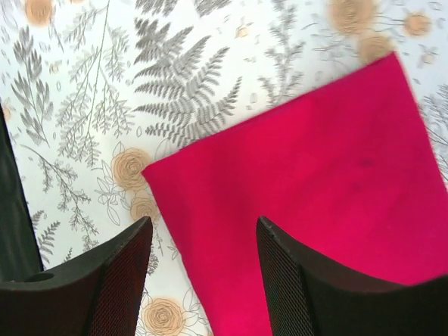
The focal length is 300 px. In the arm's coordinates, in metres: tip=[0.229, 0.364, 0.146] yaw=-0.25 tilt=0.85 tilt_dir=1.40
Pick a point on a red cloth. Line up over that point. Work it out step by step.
Red cloth: at (336, 164)
Spot straight below the gripper: (216, 205)
Error right in the image ≈ 0.097 m
Error up in the image ≈ 0.034 m
Image right, in the arm's axes = (cos(yaw), sin(yaw)) = (cos(-0.25), sin(-0.25)) = (0.969, -0.247)
Image up, in the arm's axes = (-sin(yaw), cos(yaw)) = (0.247, 0.969)
Move = error right × image right + error up × image up = 0.097 × (0.969, -0.247) + 0.034 × (0.247, 0.969) = (0.102, 0.009) m
Goal = tip + move = (0.229, 0.364) + (0.102, 0.009) = (0.331, 0.373) m
Length of the move = √(0.102² + 0.009²) = 0.102 m
Lined up before the move (within 0.02 m)? 0.102 ≥ 0.02, so no
